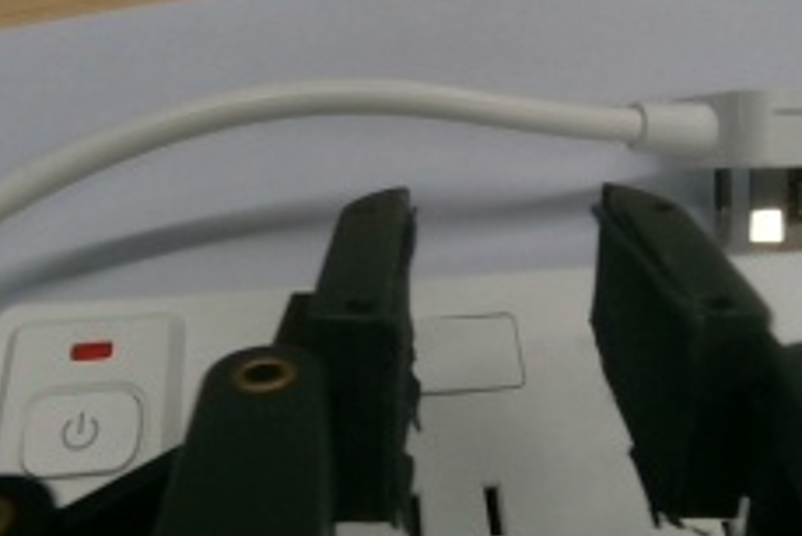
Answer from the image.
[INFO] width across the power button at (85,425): 0.018 meters
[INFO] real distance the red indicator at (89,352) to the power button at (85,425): 0.013 meters
